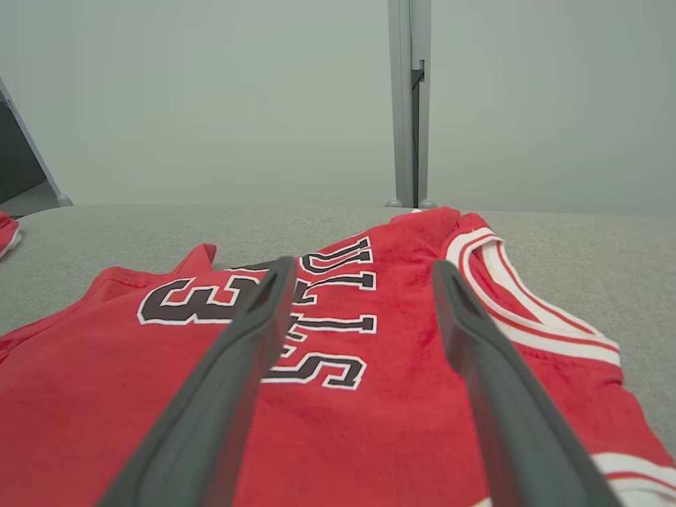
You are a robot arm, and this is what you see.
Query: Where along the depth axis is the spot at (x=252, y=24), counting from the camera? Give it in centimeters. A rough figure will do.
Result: About 61 centimeters
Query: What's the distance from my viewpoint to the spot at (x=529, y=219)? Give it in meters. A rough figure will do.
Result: About 0.35 meters
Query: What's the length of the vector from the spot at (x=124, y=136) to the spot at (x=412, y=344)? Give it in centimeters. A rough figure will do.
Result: About 89 centimeters
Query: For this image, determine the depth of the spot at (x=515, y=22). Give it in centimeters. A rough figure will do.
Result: About 48 centimeters
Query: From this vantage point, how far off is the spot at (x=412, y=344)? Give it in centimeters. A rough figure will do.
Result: About 21 centimeters
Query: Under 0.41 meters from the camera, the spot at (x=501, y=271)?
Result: Yes
